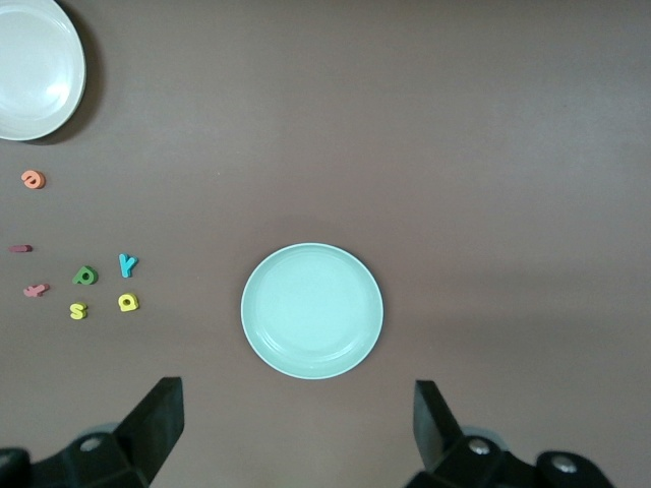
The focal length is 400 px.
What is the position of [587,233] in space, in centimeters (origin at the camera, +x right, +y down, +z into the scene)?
(35.5, -1.7, 53.4)

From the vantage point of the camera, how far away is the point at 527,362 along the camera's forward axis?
56.6 cm

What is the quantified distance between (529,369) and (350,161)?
396 mm

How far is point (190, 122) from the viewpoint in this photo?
53.7 cm

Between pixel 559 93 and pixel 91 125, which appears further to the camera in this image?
pixel 91 125

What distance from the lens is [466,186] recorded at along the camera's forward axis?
533mm

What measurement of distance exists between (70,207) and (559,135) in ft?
2.253

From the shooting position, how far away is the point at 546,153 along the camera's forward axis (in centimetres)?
52.1

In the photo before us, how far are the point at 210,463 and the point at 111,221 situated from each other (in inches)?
15.92

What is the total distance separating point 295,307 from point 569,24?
0.516 metres

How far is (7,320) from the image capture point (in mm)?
596

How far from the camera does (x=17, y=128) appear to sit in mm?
539

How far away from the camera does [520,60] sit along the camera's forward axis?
0.504 m

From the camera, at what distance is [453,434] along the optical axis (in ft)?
0.371

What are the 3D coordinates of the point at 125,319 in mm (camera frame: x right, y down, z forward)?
(-304, 111, 588)

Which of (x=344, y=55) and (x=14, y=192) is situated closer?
(x=344, y=55)

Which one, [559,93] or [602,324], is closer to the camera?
[559,93]
